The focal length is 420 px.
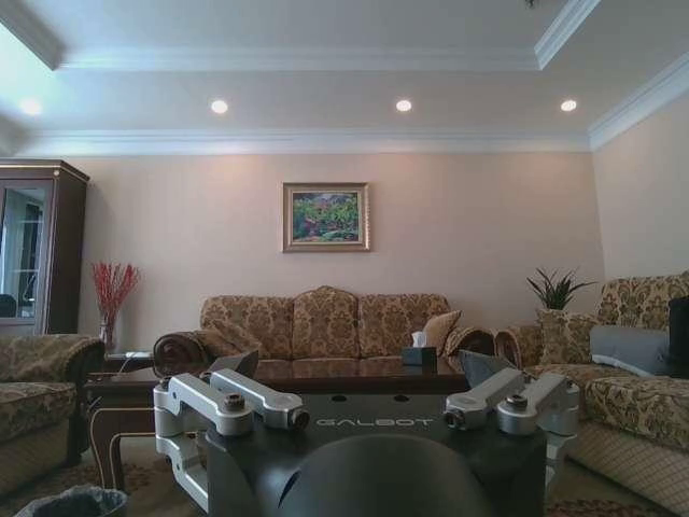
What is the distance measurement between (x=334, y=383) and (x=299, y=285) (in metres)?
2.187

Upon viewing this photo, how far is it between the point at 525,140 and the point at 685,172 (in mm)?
1342

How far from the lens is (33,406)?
176.5cm

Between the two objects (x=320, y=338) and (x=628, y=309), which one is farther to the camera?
(x=320, y=338)

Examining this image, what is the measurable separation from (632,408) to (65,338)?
2.552 m

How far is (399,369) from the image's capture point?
71.57 inches

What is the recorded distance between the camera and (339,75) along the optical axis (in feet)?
10.206

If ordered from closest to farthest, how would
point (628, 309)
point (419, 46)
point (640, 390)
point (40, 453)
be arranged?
point (640, 390) → point (40, 453) → point (628, 309) → point (419, 46)

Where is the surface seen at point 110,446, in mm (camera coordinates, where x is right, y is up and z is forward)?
(-866, -700, 1577)

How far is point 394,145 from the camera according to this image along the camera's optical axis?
398.9 cm

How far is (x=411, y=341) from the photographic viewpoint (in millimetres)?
3110

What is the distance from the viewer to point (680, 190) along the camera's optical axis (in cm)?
307.9

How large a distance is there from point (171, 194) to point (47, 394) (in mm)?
2338

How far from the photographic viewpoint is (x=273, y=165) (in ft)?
12.879

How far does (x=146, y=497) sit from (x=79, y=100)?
3072 mm

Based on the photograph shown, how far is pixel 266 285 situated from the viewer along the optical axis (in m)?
3.752

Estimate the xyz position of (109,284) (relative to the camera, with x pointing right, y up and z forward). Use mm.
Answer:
(-1938, -197, 3524)

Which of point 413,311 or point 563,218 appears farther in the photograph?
point 563,218

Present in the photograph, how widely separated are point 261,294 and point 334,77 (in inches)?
74.50

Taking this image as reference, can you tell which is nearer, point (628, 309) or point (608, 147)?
point (628, 309)

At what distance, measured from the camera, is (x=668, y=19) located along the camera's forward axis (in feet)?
8.539

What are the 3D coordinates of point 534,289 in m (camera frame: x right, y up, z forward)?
(1.755, -0.249, 3.777)

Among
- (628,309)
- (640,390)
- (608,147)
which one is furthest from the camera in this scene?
(608,147)
